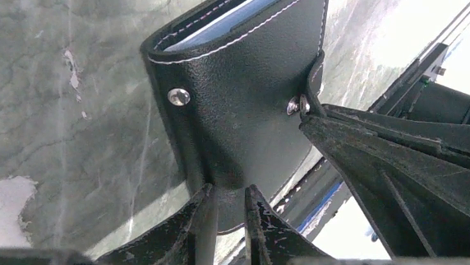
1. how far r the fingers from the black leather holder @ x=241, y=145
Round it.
~2 cm.
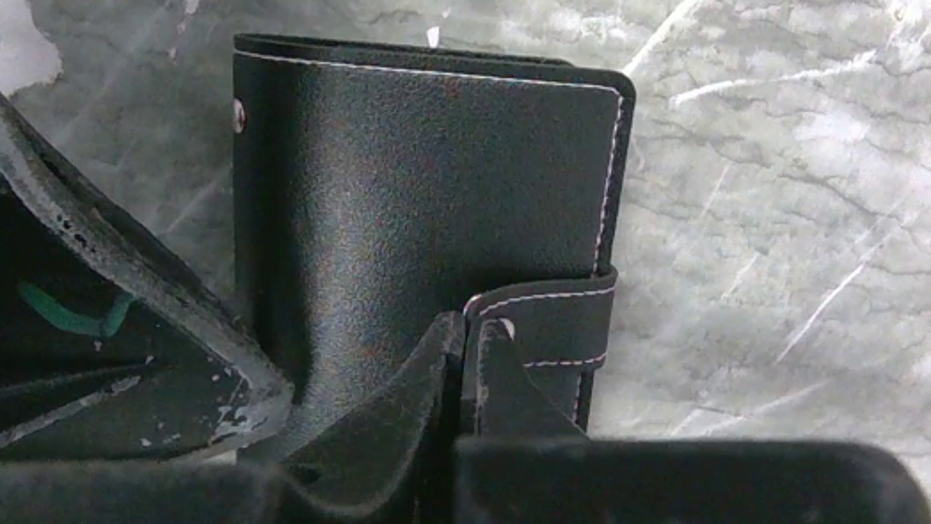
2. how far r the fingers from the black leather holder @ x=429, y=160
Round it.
~4 cm.
